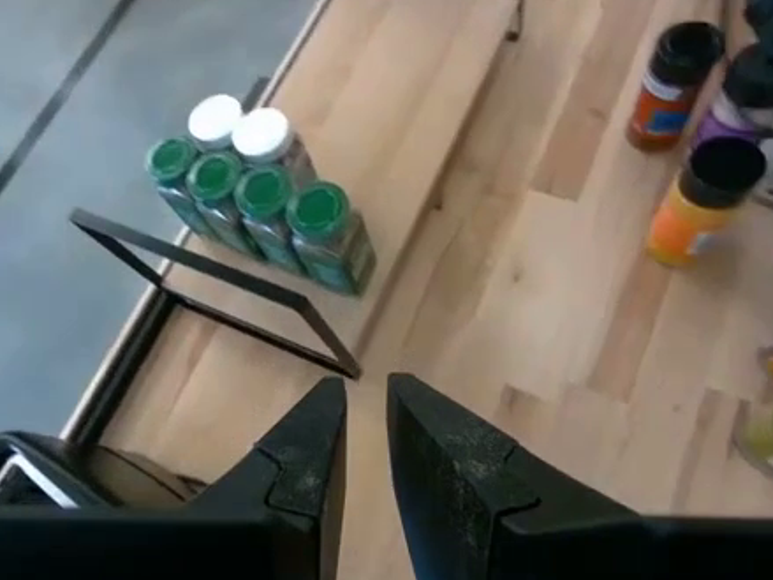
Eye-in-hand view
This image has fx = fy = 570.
If the photo were flipped upside down, which of the green-topped jar near 331,244 or the white-capped jar near 265,138 would end up nearer the top edge? the green-topped jar
After turning the picture upside down, would the white-capped jar near 265,138 end up nearer the bottom edge than the green-topped jar near 331,244? yes
If a printed copy of the photo were rotated by 180 degrees once, where would the white-capped jar near 265,138 be, right or left? right
Relative to the white-capped jar near 265,138, is the camera's pointing error a leftward one? no
